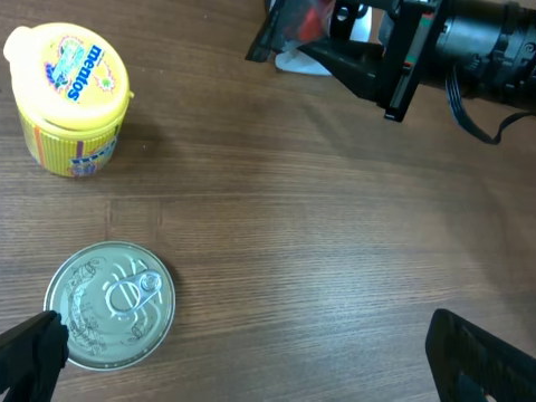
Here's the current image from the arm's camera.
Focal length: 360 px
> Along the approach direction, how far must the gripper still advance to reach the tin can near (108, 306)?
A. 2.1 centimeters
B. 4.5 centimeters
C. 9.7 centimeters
C
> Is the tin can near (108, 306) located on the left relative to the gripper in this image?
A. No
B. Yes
B
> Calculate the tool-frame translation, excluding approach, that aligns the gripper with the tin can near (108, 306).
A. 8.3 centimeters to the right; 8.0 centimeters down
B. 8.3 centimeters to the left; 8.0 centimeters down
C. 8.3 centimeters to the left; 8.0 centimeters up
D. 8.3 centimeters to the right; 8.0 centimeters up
B
